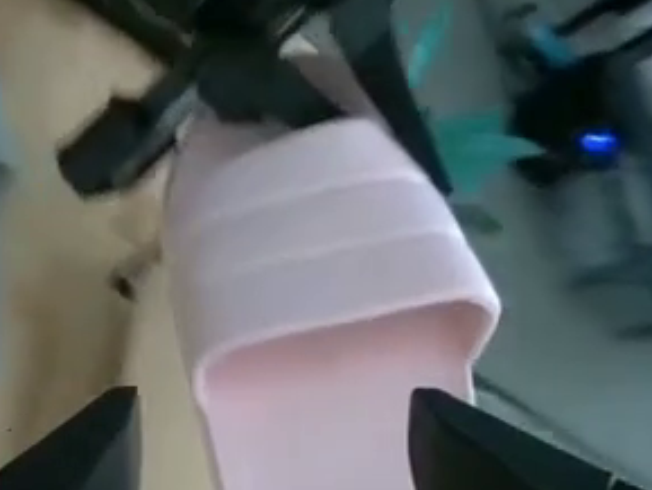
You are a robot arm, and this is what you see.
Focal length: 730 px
How far apart are the surface at (186, 470) and the surface at (181, 89) in real space, point to point? Roughly is fine.
Looks like 27 centimeters.
Where in the image can you see a slide?
(330, 366)
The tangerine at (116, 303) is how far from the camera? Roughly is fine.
This photo doesn't show any tangerine.
Determine the distance from the surface at (635, 170) to the surface at (556, 427). Roughly is fine.
It's about 136 centimeters.
